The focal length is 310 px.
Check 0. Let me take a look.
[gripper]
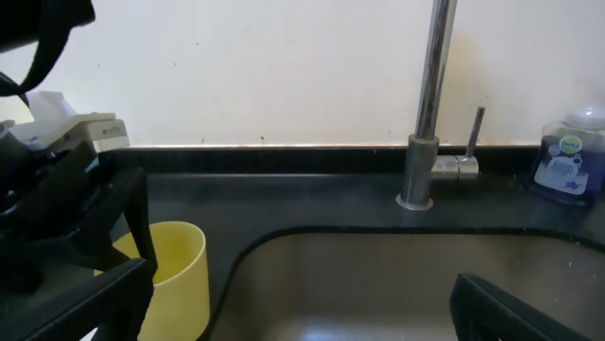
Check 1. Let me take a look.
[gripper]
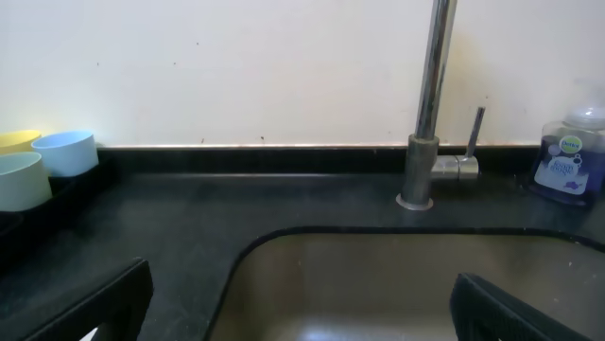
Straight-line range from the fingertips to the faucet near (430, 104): 34.8 centimetres.
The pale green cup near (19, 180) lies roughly 44.7 centimetres from the fingertips.
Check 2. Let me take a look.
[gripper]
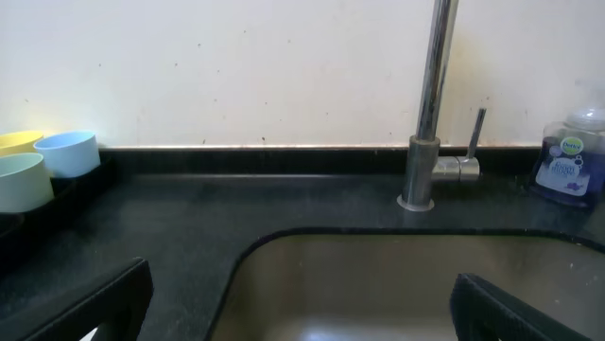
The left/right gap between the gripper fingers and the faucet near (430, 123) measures 15.8 centimetres right.
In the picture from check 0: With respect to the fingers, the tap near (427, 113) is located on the right.
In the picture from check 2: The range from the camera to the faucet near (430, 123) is 39.0 centimetres.
